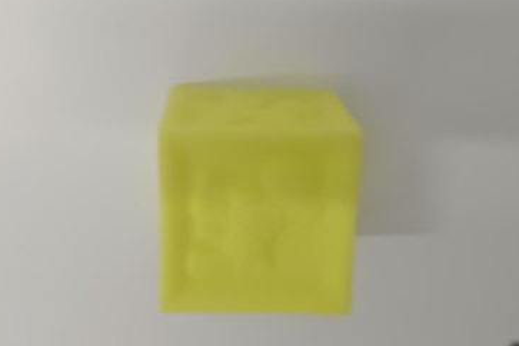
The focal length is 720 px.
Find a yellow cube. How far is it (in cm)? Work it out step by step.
Location: (258, 200)
Edges: (159, 196), (360, 199)
Apparent size = √((360 - 159)² + (199 - 196)²) = 201 px
True size ≈ 5.3 cm
Distance from the camera = focal length × true size / apparent size = 720 × 5.3 / 201 = 19.0 cm
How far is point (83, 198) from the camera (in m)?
0.248
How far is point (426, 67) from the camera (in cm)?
23.3
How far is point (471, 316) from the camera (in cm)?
25.9
